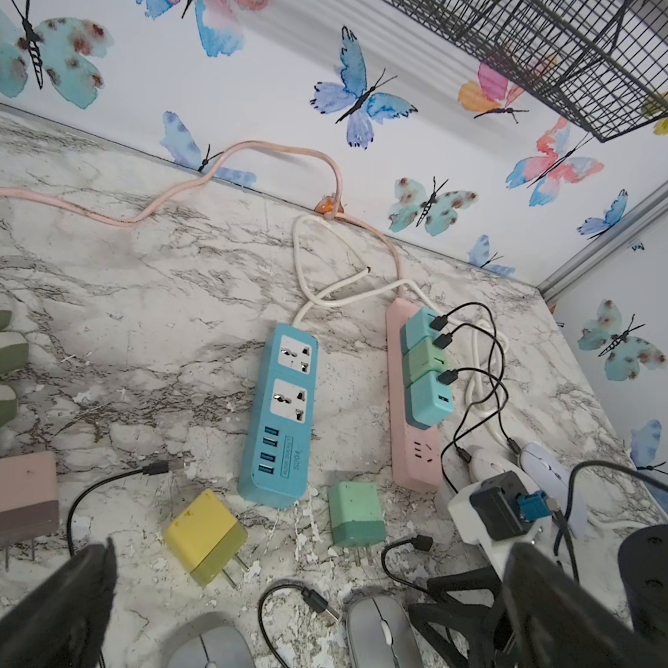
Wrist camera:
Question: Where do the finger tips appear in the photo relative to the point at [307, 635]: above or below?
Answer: above

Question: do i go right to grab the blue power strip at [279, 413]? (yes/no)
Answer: no

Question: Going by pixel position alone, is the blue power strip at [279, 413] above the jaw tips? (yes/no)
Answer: yes

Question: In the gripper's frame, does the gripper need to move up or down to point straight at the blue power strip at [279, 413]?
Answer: down

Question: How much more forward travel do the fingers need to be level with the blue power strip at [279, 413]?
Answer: 8.7 inches

